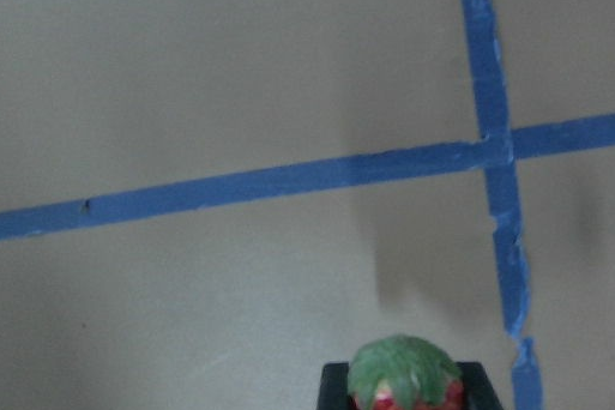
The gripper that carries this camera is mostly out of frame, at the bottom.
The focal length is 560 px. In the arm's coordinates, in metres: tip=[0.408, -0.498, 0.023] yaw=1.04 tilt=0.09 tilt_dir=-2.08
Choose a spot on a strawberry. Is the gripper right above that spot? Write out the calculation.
Strawberry: pixel (404, 386)
Going straight down, the gripper lands at: (402, 397)
Error right in the image: about 0.002 m
Error up in the image: about 0.018 m
Image right, in the arm's axes = (cos(yaw), sin(yaw)) = (cos(1.04), sin(1.04)) = (0.506, 0.862)
Image up, in the arm's axes = (-sin(yaw), cos(yaw)) = (-0.862, 0.506)
Move = error right * image right + error up * image up = 0.002 * (0.506, 0.862) + 0.018 * (-0.862, 0.506) = (-0.015, 0.011) m
Goal = tip + move = (0.408, -0.498) + (-0.015, 0.011) = (0.393, -0.487) m
Distance to move = sqrt((-0.015)^2 + 0.011^2) = 0.019 m
Lined up (within 0.02 m)? 0.019 < 0.02, so yes
